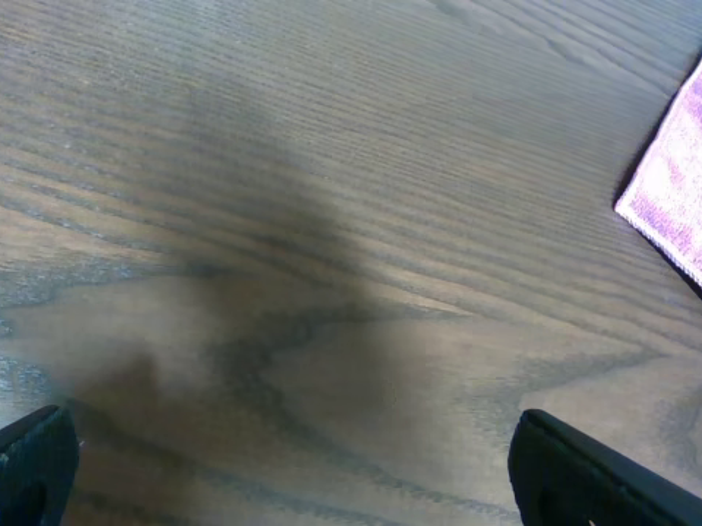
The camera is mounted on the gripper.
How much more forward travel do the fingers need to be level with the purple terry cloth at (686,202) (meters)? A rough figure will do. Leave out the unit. 0.20
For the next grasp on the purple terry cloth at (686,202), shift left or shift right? right
